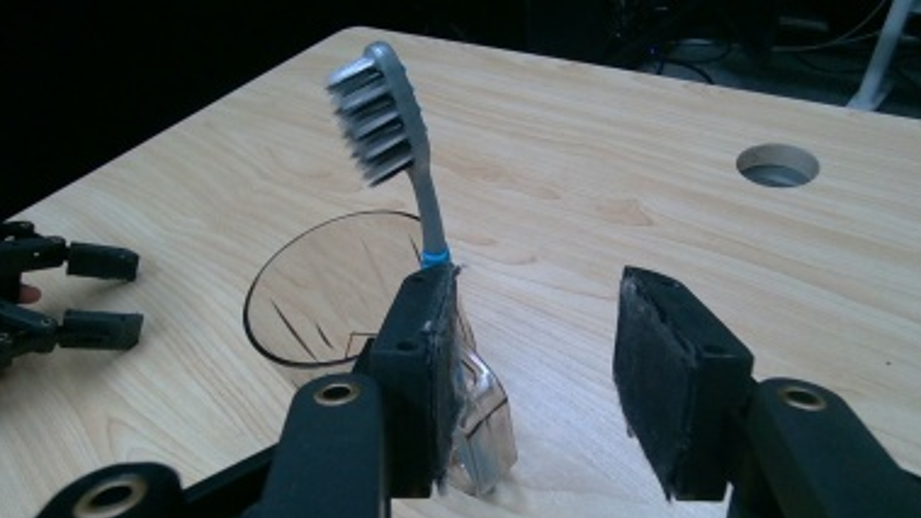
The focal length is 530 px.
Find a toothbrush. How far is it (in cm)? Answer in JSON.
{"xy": [368, 86], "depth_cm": 11.2}
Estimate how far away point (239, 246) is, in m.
0.39
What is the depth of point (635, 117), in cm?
41.4
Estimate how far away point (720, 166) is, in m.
0.36
